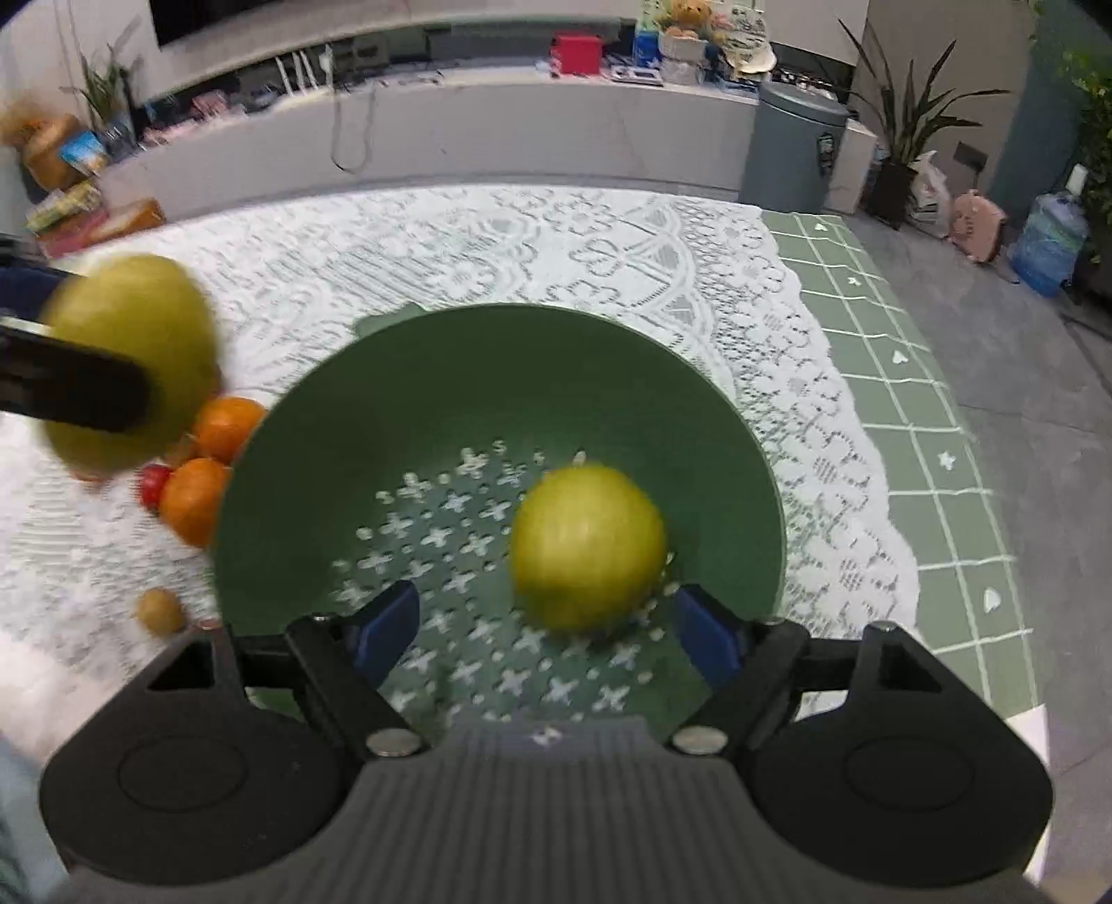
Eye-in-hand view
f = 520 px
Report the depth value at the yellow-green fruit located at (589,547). 0.182 meters
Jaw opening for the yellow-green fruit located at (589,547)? 0.059 meters
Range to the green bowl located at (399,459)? 0.252 meters
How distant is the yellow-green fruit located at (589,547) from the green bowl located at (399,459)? 0.116 meters
